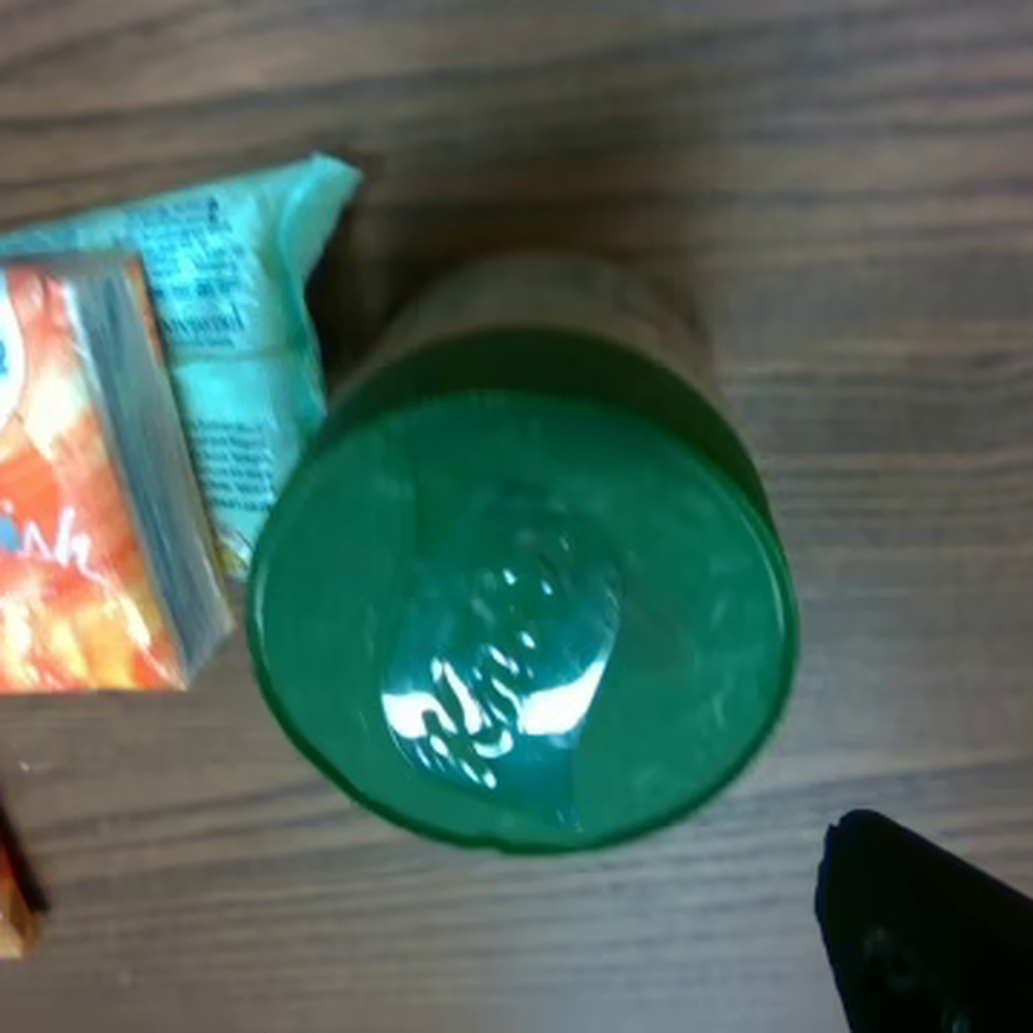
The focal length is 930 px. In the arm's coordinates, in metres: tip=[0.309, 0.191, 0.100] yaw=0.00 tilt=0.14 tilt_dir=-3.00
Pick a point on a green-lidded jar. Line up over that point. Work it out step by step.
Green-lidded jar: at (512, 586)
Where the gripper would land: (435, 717)
Gap right in the picture ≈ 0.008 m
Gap up in the picture ≈ 0.019 m
Picture right, in the arm's axes = (cos(yaw), sin(yaw)) = (cos(0.00), sin(0.00)) = (1.000, 0.000)
Picture up, in the arm's axes = (-sin(yaw), cos(yaw)) = (0.000, 1.000)
Move = gap right × picture right + gap up × picture up = 0.008 × (1.000, 0.000) + 0.019 × (0.000, 1.000) = (0.008, 0.019) m
Goal = tip + move = (0.309, 0.191) + (0.008, 0.019) = (0.317, 0.210) m
Distance to move = √(0.008² + 0.019²) = 0.021 m
Lined up to begin with (within 0.02 m)? 0.021 ≥ 0.02, so no
